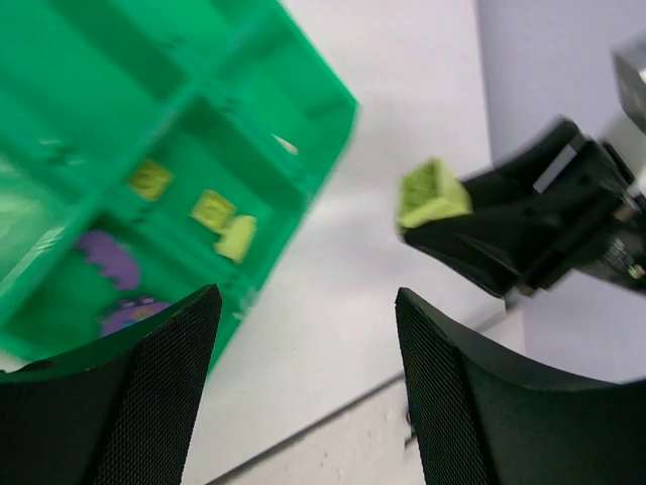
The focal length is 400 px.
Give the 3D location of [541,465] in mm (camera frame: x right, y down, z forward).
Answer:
(31, 31, 56)

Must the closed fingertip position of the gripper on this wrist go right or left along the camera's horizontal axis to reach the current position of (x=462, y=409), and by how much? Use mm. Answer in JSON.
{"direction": "right", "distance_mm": 34}

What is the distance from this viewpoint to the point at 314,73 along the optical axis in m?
0.42

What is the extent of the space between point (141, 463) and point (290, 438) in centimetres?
42.0

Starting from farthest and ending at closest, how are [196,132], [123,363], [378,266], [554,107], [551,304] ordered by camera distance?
[551,304] > [554,107] > [378,266] > [196,132] > [123,363]

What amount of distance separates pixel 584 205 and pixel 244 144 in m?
0.27

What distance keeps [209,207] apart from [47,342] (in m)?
0.17

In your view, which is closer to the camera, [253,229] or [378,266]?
[253,229]

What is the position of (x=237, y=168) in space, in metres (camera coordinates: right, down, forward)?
(-0.086, -0.079, 0.404)

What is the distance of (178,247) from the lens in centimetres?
30.8

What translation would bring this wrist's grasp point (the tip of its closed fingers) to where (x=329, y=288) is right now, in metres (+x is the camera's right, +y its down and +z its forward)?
(0.016, 0.038, 0.360)

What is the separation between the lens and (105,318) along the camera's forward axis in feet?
1.05

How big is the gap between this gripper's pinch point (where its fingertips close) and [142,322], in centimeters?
6.1

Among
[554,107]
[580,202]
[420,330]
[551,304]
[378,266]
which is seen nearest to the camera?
[420,330]

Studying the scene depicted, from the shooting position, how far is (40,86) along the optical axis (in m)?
0.31

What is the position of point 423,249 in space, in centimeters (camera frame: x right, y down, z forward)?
(7.1, 0.3, 27.5)

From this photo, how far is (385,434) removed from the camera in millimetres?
564

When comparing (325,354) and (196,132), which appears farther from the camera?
(325,354)

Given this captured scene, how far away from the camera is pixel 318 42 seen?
19.72 inches

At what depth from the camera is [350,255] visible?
53.3cm

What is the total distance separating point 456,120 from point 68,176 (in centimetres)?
62.6

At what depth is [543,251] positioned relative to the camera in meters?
0.25

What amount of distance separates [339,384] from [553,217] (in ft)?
1.21

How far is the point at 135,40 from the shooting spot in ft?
0.99

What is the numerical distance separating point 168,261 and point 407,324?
0.855ft

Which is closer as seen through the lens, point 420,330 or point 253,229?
point 420,330

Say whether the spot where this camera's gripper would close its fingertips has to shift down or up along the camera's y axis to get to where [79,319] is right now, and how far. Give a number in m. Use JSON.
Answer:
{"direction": "down", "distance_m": 0.045}
